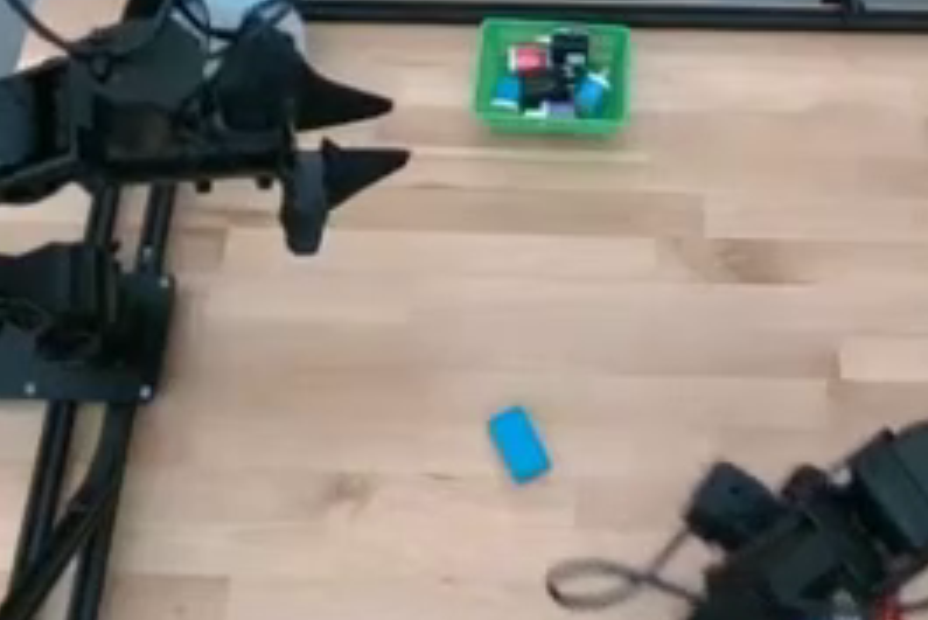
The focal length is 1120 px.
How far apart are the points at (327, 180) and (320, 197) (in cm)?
1.5
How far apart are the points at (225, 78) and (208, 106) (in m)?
0.022
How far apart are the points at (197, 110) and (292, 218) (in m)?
0.099
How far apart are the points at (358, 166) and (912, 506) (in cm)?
41.6
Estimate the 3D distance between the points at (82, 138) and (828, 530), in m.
0.517
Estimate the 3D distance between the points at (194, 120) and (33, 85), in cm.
9.8
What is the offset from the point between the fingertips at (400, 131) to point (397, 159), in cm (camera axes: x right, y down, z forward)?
0.2, 2.1, -2.9
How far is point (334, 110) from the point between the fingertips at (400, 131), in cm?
5.2
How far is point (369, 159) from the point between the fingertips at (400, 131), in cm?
5.4
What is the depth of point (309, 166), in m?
0.717
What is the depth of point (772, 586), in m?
0.666
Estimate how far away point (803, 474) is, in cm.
86.9
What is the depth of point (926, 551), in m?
0.671
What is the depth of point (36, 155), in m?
0.679
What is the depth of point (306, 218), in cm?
70.6
